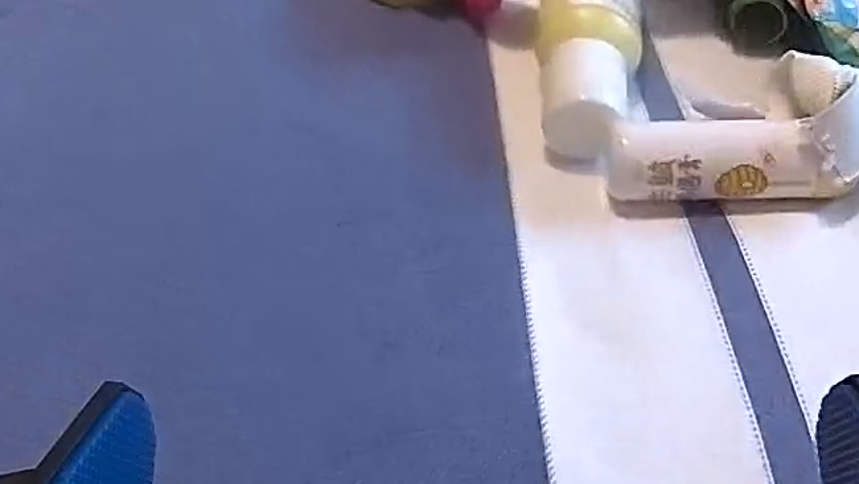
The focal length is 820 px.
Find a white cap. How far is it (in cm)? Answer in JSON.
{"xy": [582, 78], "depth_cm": 21.4}
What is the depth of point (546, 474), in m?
0.152
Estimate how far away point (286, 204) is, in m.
0.213
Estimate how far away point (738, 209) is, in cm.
20.0
